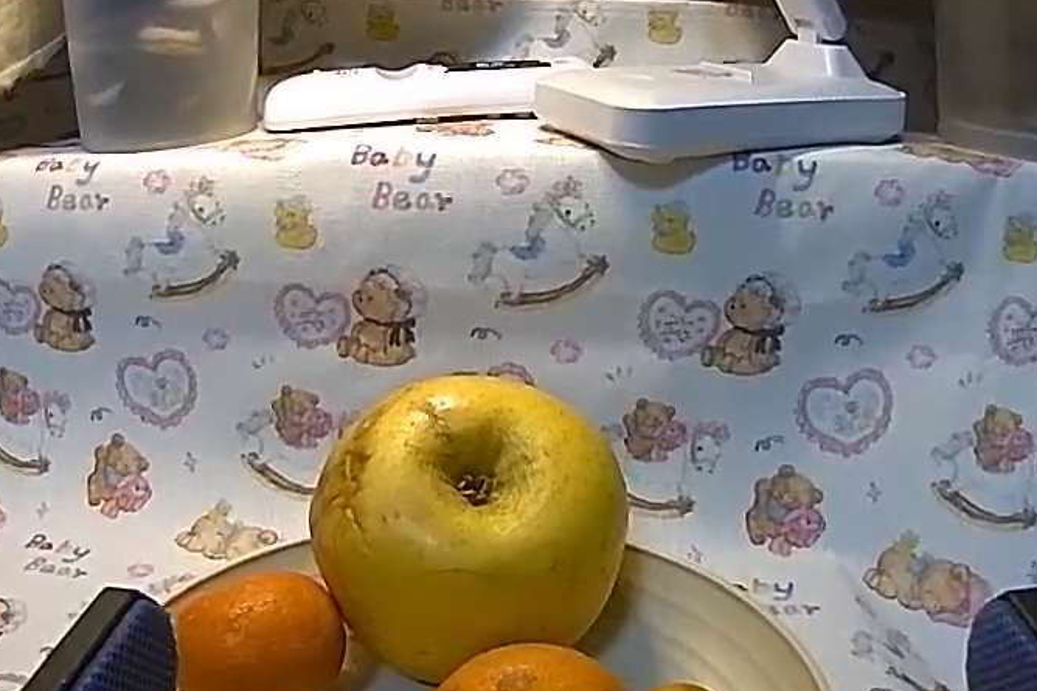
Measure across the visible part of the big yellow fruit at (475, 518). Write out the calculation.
True size ≈ 8.5 cm
Endpoints: (317, 564), (621, 477)
Size in the image = √((621 - 317)² + (564 - 477)²) = 316 px
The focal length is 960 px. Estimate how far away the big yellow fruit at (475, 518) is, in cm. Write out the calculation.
Depth = focal length · true size / size in the image = 960 · 8.5 / 316 = 25.8 cm
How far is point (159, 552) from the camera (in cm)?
33.4
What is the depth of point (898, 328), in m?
0.339
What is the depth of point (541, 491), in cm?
24.3
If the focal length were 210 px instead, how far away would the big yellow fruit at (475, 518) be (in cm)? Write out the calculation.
Depth = focal length · true size / size in the image = 210 · 8.5 / 316 = 5.6 cm
